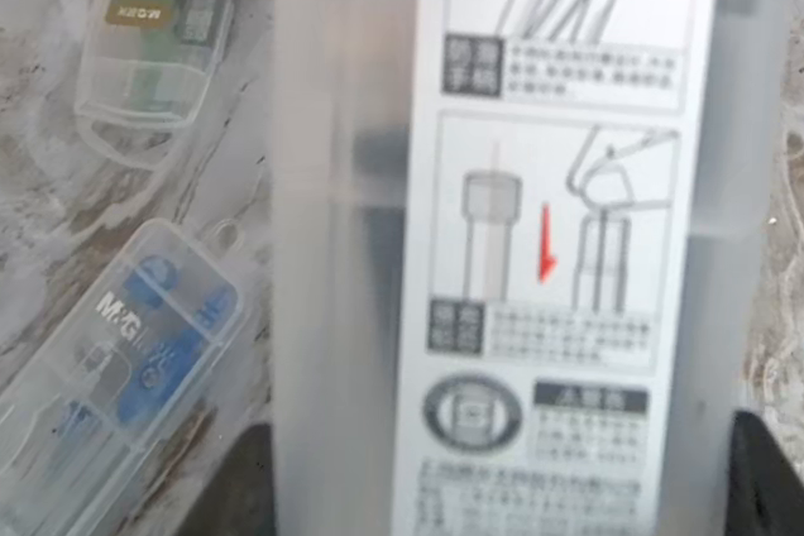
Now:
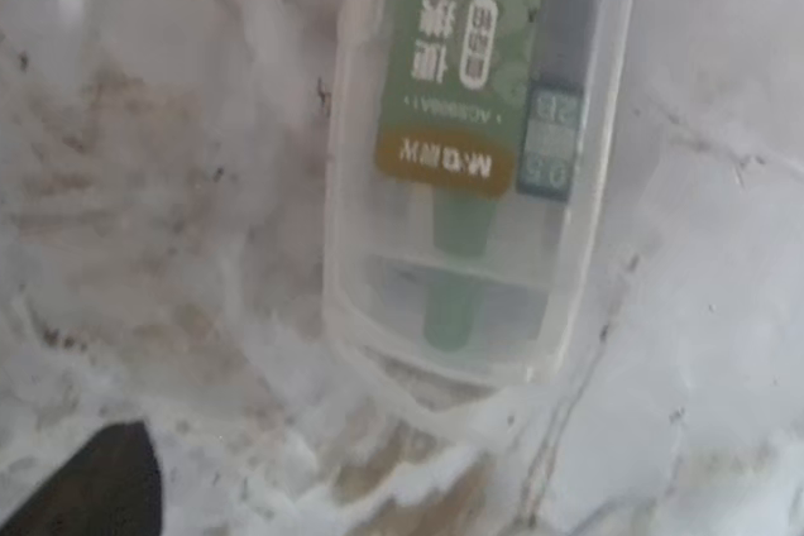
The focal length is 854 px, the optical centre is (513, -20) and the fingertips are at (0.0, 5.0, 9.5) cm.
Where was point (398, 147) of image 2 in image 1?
[117, 10]
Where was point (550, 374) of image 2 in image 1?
[191, 131]
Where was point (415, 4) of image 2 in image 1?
out of view
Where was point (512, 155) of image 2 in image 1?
[173, 16]
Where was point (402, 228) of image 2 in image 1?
[115, 50]
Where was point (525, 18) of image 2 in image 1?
out of view
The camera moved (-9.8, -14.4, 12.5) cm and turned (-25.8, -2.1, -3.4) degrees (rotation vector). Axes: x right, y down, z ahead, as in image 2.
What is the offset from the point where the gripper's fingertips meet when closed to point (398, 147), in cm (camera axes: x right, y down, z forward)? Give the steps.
Match in image 1: (117, 10)
Lens distortion: small
Corrected for the turn = (117, 10) rotated by (25.8, 2.1, 3.4) degrees = (129, -419)
Disparity in y = -419 - 147 = -566 px
Pixels from centre = -419 - (-20) = -399 px
Depth = (focal length * move down - pixels from centre * move ahead) / disparity = (854 * (-14.4) - (-399) * 12.5) / (-566) = (-12297.6 - (-4987.5)) / (-566) = -7310.1 / (-566) = 12.9 cm
Right of the camera = (x - centre x) * depth / focal length = (398 - 513) * 12.9 / 854 = -1.7 cm
Down from the camera = (y - centre y) * depth / focal length = (147 - (-20)) * 12.9 / 854 = 2.5 cm
Offset = (right, down, depth) - fingertips = (-1.7, 2.5, 12.9) - (0.0, 5.0, 9.5) = (-1.7, -2.5, 3.4) cm
Between the fingers? no
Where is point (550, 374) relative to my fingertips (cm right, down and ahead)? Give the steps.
Match in image 1: (191, 131)
Lens distortion: small
Corrected for the turn = (191, 131) rotated by (25.8, 2.1, 3.4) degrees = (221, -280)
Disparity in y = -280 - 374 = -654 px
Pixels from centre = -280 - (-20) = -260 px
Depth = (focal length * move down - pixels from centre * move ahead) / disparity = (854 * (-14.4) - (-260) * 12.5) / (-654) = (-12297.6 - (-3250)) / (-654) = -9047.6 / (-654) = 13.8 cm
Right of the camera: about 0.6 cm
Down from the camera: about 5.9 cm
Offset = (right, down, depth) - fingertips = (0.6, 5.9, 13.8) - (0.0, 5.0, 9.5) = (0.6, 0.9, 4.3) cm
Between the fingers? no
